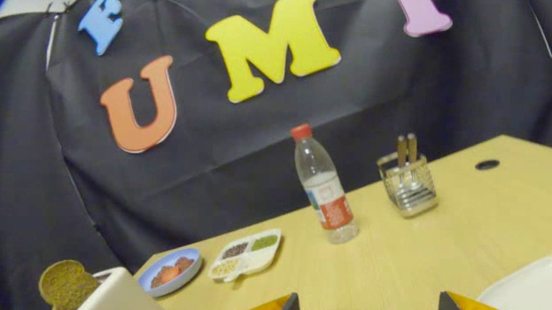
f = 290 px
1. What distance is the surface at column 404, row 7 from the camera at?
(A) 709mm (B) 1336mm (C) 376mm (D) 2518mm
(A)
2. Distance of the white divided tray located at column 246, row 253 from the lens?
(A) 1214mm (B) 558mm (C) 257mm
(B)
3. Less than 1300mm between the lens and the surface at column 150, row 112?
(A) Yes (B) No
(A)
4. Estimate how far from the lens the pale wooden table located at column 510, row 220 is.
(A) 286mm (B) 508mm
(A)
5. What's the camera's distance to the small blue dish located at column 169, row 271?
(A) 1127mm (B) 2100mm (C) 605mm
(C)
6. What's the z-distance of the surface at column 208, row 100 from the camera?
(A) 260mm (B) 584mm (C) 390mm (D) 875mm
(D)
